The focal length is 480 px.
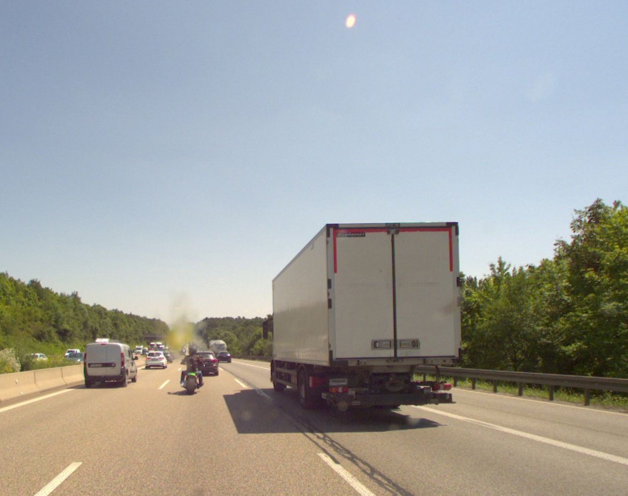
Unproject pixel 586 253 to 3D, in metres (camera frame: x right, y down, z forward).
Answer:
(14.88, 0.74, 32.09)

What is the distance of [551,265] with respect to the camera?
28.2 meters

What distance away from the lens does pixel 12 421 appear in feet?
29.5

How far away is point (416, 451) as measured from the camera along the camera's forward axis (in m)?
7.02

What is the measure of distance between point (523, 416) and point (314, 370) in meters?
4.41

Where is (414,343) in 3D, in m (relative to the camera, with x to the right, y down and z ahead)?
(1.80, 1.80, 9.43)

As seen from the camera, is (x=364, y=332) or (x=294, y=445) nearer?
(x=294, y=445)

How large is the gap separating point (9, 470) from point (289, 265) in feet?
31.4

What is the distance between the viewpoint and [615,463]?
6669 millimetres

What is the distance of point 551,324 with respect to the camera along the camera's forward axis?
3058 centimetres

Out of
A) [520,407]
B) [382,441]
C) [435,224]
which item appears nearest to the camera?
[382,441]

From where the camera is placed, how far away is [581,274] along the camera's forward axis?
105 feet

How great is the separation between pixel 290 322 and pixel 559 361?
62.0 feet

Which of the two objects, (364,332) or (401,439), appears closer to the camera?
(401,439)

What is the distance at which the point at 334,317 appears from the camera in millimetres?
9170

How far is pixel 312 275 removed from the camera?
11.1 meters

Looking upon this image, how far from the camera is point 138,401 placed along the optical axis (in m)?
13.0

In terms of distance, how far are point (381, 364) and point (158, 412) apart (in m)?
5.47

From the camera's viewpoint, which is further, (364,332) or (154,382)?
(154,382)

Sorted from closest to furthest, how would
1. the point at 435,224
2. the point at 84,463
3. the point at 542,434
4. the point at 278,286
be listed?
the point at 84,463 < the point at 542,434 < the point at 435,224 < the point at 278,286

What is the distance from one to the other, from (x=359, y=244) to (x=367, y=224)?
405 mm

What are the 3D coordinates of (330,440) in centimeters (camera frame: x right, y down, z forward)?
(27, 313, 781)

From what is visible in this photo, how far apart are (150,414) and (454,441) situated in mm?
6582
